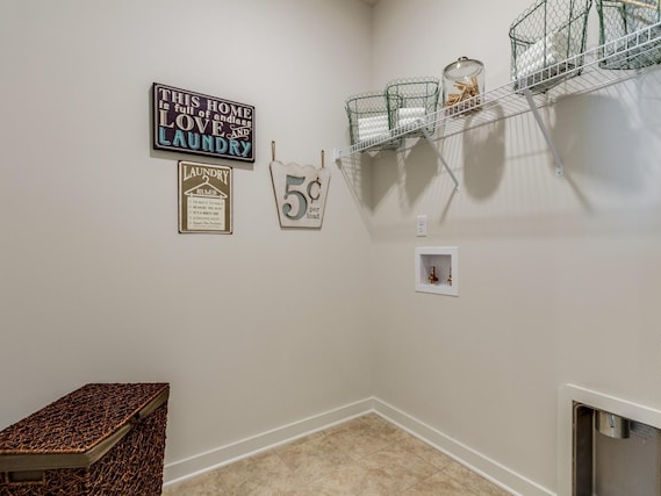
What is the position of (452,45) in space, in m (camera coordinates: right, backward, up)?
(0.63, -1.77, 1.04)

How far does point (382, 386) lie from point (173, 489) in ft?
4.13

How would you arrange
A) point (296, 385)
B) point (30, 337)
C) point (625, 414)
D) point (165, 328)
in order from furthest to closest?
point (296, 385)
point (165, 328)
point (30, 337)
point (625, 414)

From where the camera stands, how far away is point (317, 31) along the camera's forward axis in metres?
2.09

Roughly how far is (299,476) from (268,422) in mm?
344

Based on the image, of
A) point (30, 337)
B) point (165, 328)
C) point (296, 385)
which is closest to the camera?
point (30, 337)

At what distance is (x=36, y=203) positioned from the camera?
4.56 feet

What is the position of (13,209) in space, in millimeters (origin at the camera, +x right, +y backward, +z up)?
(-1199, -1354, 145)

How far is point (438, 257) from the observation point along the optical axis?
6.26ft

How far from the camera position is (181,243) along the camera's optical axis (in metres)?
1.67

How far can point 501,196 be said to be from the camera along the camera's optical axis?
156cm

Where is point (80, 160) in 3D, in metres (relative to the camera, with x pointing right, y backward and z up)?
(-1.03, -1.46, 0.36)

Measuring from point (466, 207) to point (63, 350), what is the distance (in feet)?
6.19

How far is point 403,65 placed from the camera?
207 cm

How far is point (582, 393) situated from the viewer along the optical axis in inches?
50.6

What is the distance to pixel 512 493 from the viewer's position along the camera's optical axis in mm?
1508

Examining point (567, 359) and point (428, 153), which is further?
point (428, 153)

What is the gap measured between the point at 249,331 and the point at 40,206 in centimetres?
104

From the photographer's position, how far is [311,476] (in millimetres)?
1665

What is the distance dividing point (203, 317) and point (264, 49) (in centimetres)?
146

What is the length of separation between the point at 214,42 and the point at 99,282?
126 centimetres

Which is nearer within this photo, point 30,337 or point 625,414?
point 625,414
